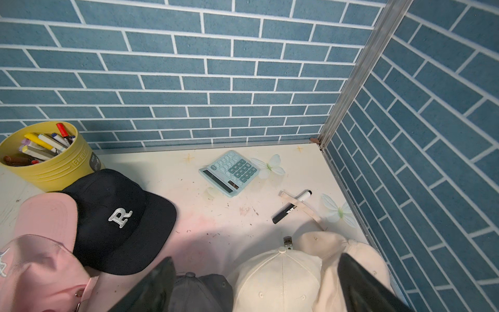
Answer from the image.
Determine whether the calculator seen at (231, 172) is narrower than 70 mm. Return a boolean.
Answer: False
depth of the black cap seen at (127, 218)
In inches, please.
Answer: About 14.5 in.
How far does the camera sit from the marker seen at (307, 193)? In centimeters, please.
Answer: About 52.8 cm.
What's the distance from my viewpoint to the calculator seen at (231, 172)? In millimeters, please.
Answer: About 521 mm.
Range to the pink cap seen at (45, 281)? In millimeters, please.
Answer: About 270 mm.
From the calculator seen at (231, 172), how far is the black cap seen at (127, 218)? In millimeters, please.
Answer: About 266 mm.
